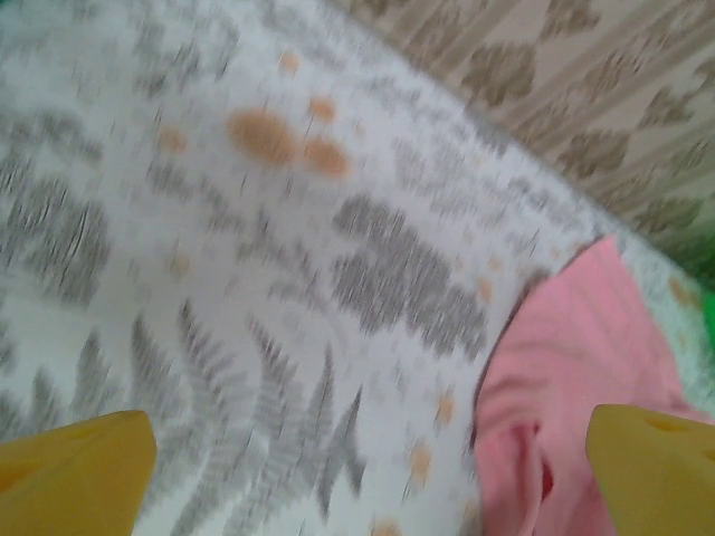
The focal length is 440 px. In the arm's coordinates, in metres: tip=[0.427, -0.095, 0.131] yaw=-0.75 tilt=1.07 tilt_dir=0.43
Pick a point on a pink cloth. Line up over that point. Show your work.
Pink cloth: pixel (570, 367)
Spot straight below the gripper: (215, 463)
Offset right in the picture ~ 0.257 m
Offset up in the picture ~ 0.073 m
Picture right, in the arm's axes = (cos(yaw), sin(yaw)) = (cos(-0.75), sin(-0.75)) = (0.732, -0.682)
Picture up, in the arm's axes = (-sin(yaw), cos(yaw)) = (0.682, 0.732)
Move = offset right * picture right + offset up * picture up = 0.257 * (0.732, -0.682) + 0.073 * (0.682, 0.732) = (0.238, -0.122) m
Target = tip + move = (0.427, -0.095) + (0.238, -0.122) = (0.665, -0.217) m
Length of the move = sqrt(0.238**2 + (-0.122)**2) = 0.267 m
Lined up before the move (within 0.02 m)? 0.267 >= 0.02, so no
